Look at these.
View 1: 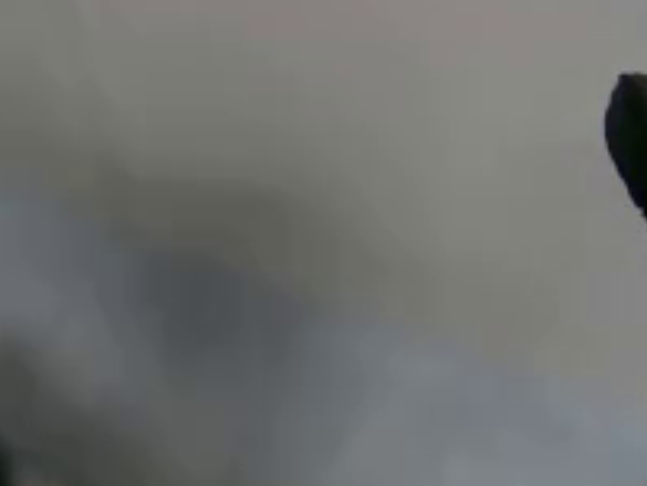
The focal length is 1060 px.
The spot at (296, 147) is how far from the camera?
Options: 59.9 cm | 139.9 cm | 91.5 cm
59.9 cm
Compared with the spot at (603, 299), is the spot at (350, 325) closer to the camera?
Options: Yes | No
No
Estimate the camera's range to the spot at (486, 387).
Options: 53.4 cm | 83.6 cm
83.6 cm
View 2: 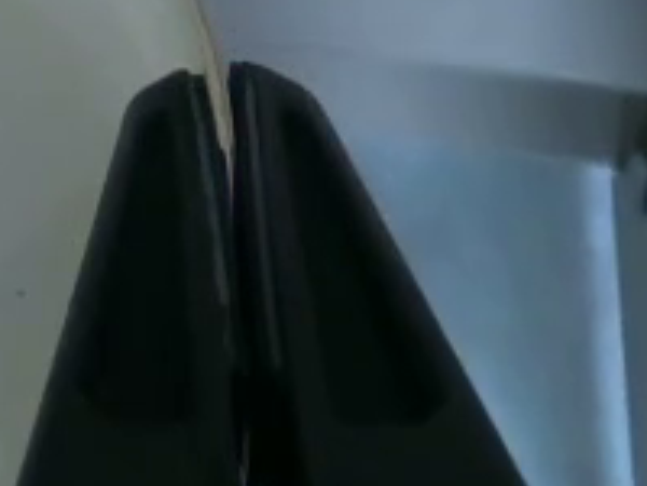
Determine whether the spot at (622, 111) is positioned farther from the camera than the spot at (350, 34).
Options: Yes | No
Yes
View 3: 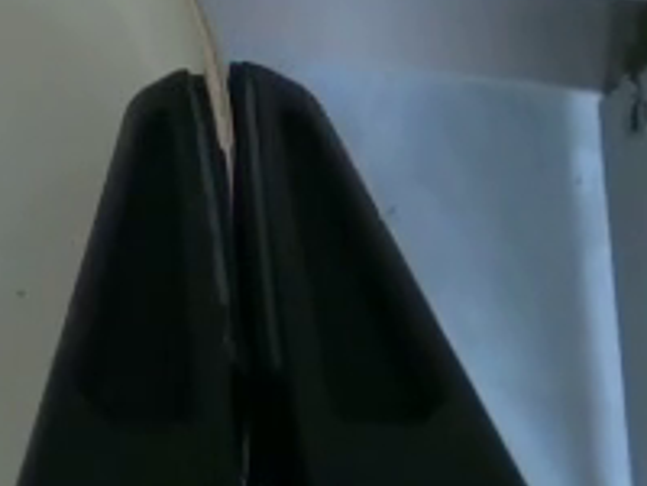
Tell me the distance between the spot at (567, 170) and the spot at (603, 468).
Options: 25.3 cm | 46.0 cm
25.3 cm
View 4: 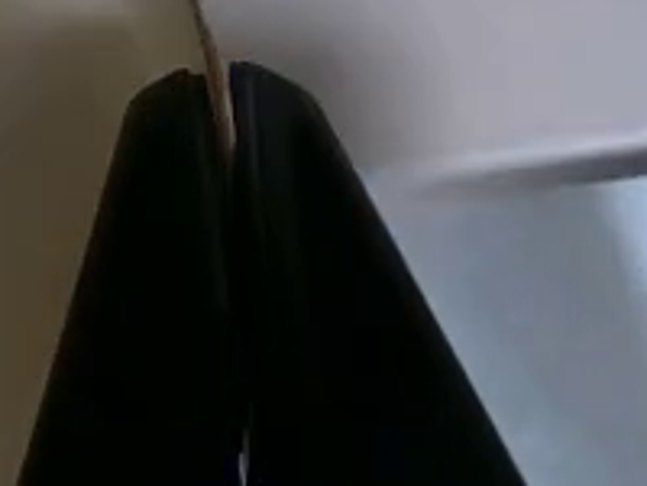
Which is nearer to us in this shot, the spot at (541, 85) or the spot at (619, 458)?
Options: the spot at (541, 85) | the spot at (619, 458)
the spot at (541, 85)
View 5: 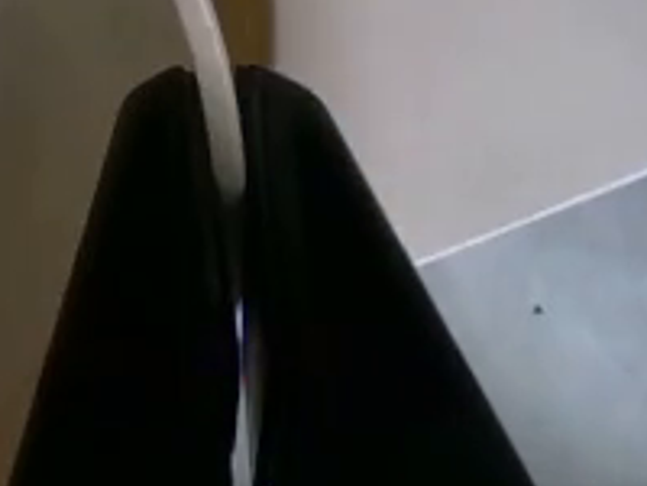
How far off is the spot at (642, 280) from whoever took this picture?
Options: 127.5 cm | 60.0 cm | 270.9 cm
60.0 cm
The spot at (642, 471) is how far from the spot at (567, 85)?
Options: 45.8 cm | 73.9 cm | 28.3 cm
45.8 cm
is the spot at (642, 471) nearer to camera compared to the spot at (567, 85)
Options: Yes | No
No
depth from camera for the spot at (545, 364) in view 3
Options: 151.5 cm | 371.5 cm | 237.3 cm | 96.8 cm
96.8 cm
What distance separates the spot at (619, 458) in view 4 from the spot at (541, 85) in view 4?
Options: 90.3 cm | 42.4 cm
42.4 cm
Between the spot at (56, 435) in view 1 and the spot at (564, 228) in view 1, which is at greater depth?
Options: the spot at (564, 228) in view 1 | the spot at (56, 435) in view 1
the spot at (56, 435) in view 1
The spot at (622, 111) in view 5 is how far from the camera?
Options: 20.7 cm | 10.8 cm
20.7 cm
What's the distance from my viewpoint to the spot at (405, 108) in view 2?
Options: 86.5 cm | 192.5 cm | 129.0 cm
86.5 cm
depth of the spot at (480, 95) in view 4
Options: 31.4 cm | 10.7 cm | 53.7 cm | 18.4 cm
18.4 cm
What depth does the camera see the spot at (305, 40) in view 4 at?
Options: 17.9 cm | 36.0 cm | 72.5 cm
17.9 cm
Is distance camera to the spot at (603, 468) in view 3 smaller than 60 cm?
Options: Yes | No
No
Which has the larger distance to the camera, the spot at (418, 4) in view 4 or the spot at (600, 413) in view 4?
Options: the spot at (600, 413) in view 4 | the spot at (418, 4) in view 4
the spot at (600, 413) in view 4
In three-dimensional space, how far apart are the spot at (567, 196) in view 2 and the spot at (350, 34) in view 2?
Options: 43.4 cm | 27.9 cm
43.4 cm
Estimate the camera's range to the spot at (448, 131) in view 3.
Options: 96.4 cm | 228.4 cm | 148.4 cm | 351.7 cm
96.4 cm
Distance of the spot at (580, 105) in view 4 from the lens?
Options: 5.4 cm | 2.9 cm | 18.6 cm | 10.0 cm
18.6 cm
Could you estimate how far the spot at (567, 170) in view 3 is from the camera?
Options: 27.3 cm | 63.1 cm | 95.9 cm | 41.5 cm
95.9 cm
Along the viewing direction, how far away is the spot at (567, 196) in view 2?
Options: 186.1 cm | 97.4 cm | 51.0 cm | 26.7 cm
97.4 cm
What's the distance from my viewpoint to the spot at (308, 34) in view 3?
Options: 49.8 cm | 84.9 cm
84.9 cm
